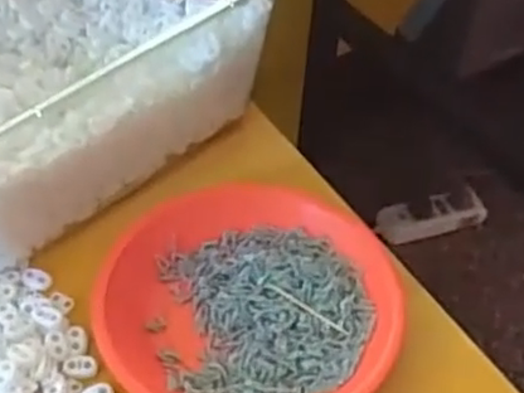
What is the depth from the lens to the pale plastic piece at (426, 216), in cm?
125.7
